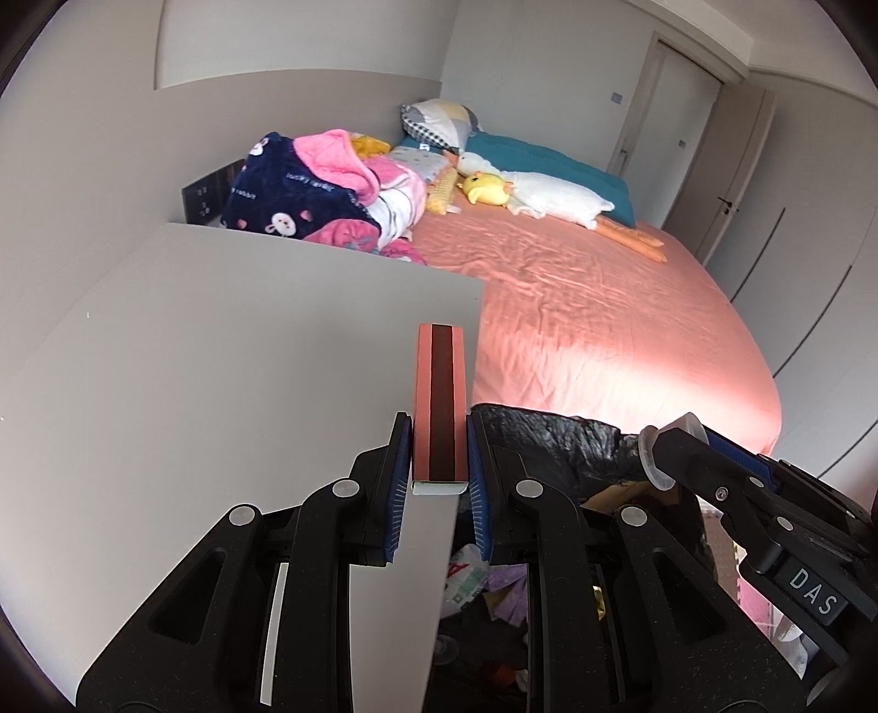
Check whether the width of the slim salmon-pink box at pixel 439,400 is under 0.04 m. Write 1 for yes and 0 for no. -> 1
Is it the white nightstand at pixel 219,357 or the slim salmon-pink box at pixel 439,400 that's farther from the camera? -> the white nightstand
